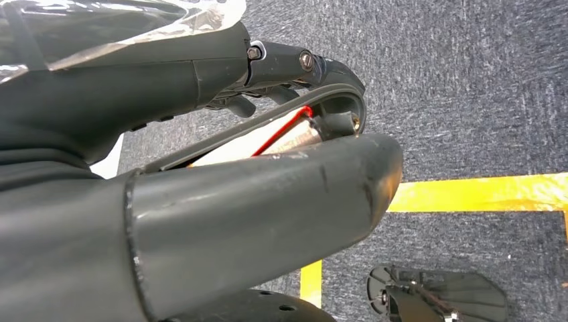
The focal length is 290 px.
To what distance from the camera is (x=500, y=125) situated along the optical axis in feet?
1.586

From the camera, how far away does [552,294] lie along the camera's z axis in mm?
409

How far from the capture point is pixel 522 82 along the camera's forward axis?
474 mm

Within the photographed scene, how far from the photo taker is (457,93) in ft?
1.737

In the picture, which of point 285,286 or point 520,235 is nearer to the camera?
point 520,235

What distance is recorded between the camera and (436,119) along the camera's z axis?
543 mm

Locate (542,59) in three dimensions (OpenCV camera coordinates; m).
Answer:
(0.417, -0.161, 0.464)

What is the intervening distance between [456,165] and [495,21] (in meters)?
0.267

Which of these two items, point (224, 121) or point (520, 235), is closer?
point (520, 235)

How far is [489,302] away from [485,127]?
28.1cm

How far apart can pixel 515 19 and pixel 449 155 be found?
25.6 centimetres

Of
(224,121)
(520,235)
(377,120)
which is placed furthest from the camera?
(224,121)

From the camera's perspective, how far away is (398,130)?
1.912 ft

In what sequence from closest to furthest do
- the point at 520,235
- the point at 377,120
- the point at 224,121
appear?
the point at 520,235 → the point at 377,120 → the point at 224,121

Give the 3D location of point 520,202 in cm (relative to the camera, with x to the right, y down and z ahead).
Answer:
(37.0, 6.8, 44.9)

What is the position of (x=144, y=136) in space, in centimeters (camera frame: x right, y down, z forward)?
(-56.3, -8.9, 115.5)

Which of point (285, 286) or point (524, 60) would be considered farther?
point (285, 286)

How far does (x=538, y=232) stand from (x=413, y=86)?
319 millimetres

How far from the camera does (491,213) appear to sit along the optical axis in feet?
1.530

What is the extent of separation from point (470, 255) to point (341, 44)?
0.514 m

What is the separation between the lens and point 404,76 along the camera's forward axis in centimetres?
59.1

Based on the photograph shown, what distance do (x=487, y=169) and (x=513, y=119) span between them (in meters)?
0.092

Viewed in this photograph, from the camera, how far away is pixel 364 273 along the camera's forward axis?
560 mm
